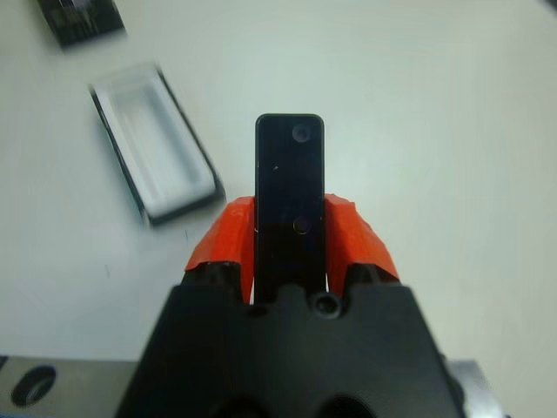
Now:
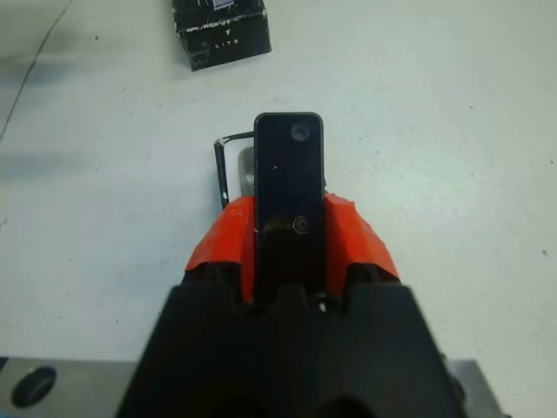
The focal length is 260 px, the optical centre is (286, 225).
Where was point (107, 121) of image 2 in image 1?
[0, 115]
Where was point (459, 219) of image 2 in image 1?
hidden
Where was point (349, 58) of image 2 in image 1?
[195, 52]
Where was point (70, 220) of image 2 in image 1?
out of view
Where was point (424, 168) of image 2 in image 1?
[256, 113]
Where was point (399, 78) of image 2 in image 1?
[232, 62]
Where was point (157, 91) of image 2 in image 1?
[42, 87]
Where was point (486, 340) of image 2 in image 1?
hidden
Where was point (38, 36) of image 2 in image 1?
out of view
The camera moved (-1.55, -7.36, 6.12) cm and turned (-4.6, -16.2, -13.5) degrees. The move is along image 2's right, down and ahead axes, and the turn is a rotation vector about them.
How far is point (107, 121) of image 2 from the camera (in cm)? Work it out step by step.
In image 1: (0, 115)
Lens distortion: too large to triangulate
Depth by eye ≈ 16.1 cm
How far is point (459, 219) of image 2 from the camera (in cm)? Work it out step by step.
In image 1: hidden, so can't triangulate
Depth by eye ≈ 12.9 cm
